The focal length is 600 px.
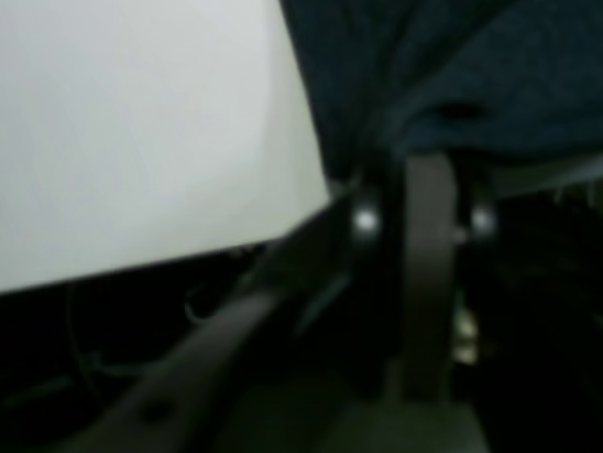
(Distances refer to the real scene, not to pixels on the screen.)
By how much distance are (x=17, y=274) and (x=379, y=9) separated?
110 millimetres

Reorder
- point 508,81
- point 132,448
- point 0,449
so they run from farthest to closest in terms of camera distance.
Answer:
point 0,449, point 508,81, point 132,448

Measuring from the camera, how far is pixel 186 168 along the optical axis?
0.156 meters

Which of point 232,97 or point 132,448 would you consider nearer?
point 132,448

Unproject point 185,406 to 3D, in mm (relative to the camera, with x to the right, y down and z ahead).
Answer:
(-12, 19, 66)

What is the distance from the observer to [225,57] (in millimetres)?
153

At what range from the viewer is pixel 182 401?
0.067 metres

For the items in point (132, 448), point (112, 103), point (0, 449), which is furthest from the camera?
point (0, 449)

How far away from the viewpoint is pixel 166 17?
153 mm

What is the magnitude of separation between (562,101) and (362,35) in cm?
4.9

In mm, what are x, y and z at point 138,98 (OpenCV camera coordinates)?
(-39, -31, 155)

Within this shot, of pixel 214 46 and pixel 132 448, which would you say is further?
pixel 214 46

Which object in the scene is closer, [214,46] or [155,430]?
[155,430]

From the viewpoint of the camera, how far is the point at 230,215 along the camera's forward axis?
0.157 m

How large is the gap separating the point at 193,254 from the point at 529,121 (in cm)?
8.9

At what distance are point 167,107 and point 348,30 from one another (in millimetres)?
48

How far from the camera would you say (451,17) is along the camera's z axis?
0.137m

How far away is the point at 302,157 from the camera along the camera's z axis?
0.506ft

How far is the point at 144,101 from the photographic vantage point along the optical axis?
0.155 m

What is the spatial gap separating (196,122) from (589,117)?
3.77 inches

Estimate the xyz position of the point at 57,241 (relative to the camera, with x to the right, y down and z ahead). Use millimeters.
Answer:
(-59, 4, 160)

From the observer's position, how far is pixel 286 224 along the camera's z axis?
0.157 m
